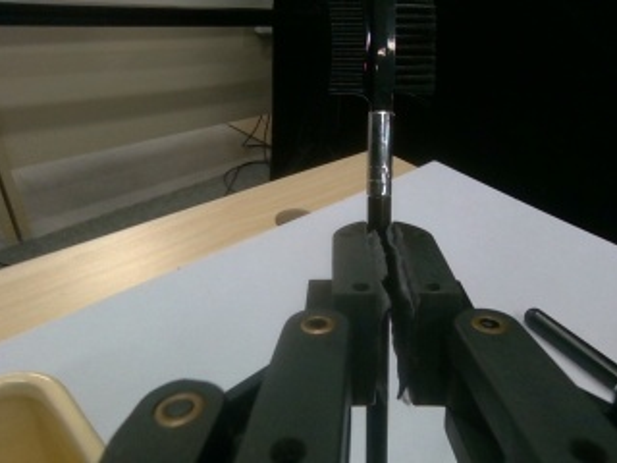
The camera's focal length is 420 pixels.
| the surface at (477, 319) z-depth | 72 mm |
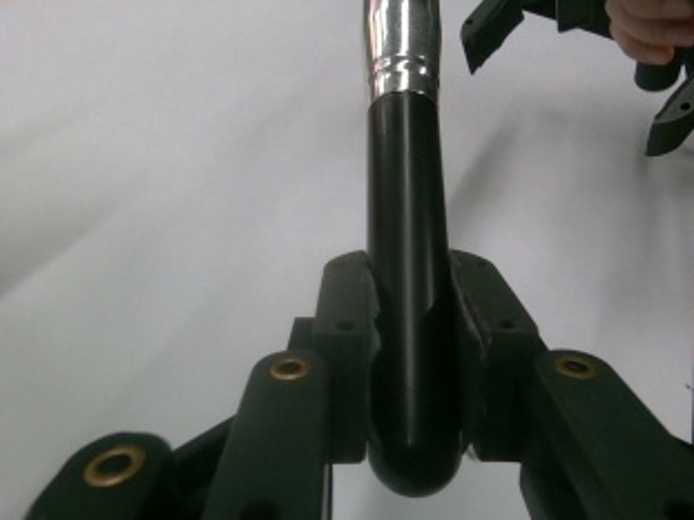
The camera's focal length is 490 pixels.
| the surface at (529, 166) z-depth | 317 mm |
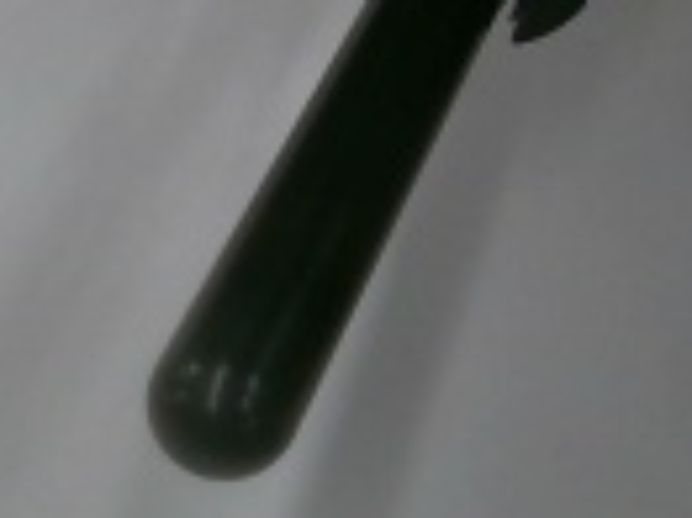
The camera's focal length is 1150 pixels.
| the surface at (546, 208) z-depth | 232 mm |
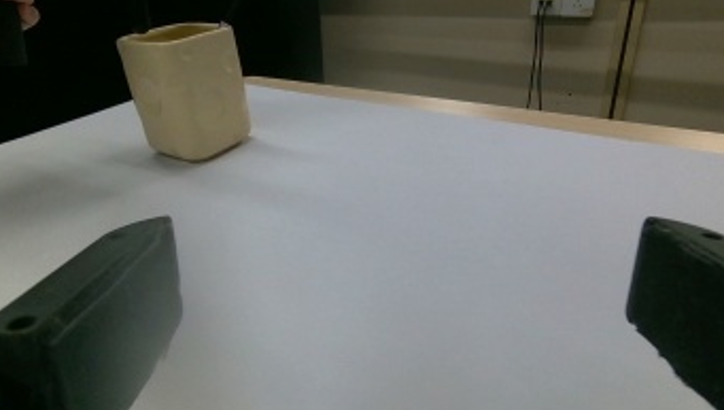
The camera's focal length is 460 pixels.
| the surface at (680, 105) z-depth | 1301 mm |
